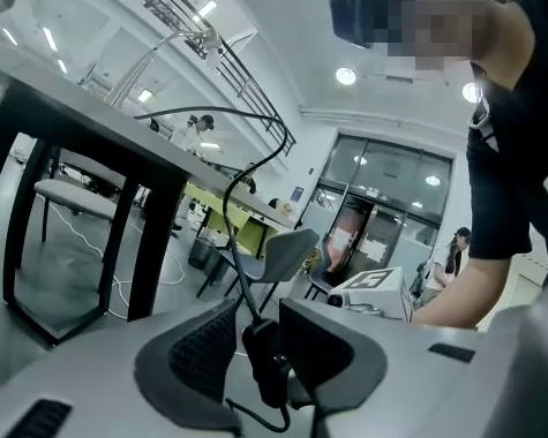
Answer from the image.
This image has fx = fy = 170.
Prompt: Give me the depth of the point at 358,74. [m]
Response: 3.58

Prompt: nearer the camera? the point at 321,130 or the point at 197,174
Response: point at 197,174

Prompt: What's the camera depth reading for the point at 207,292 (m)?
Response: 1.28

Prompt: Any idea how far the point at 207,292 is from the point at 207,74 (m)?
Response: 3.39

Prompt: Depth estimate for the point at 315,280, please. [m]
Response: 1.68

Prompt: Please identify which of the point at 392,160 and the point at 207,74 is nearest the camera.
Response: point at 207,74

